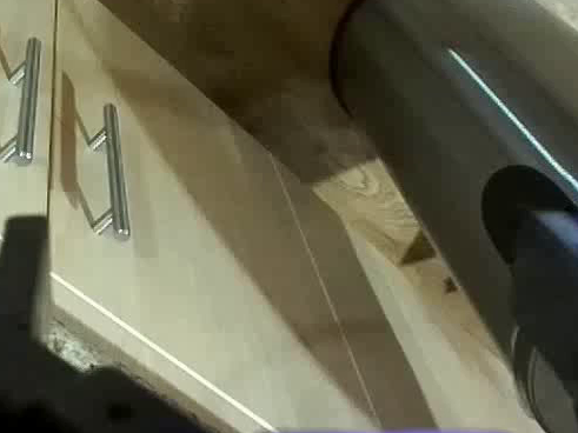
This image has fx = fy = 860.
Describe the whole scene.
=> The photo is a tilted view of pale wooden cupboards with metal fittings. A large, shiny dark grey object fills the upper right, and wood-grained surfaces are visible behind it. Dark, blurry parts, probably of the gripper, cover the lower left corner.
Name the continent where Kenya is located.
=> Kenya is located in Africa.
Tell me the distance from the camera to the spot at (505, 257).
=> Estimated at 33.4 in.
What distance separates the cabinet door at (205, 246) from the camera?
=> Its depth is about 31.1 in.
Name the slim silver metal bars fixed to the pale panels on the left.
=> Cabinet handles
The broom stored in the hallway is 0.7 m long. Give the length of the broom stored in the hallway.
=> 0.7 m
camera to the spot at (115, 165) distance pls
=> Somewhere near 27.0 in.
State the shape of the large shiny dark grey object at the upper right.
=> It is roughly cylindrical.
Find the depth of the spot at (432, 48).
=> Its depth is about 42.5 in.
